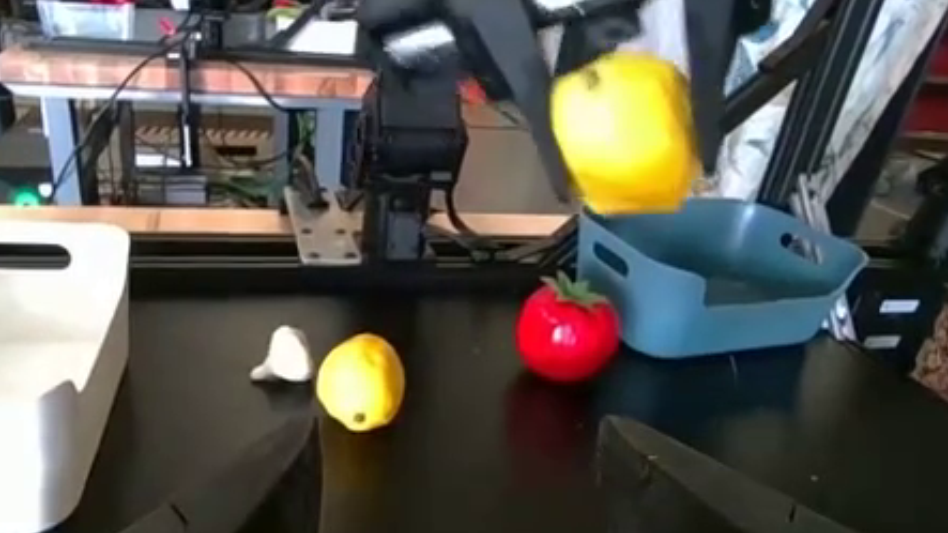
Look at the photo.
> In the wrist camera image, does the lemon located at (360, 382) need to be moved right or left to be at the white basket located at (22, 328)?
left
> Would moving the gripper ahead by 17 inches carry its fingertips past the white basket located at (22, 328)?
Yes
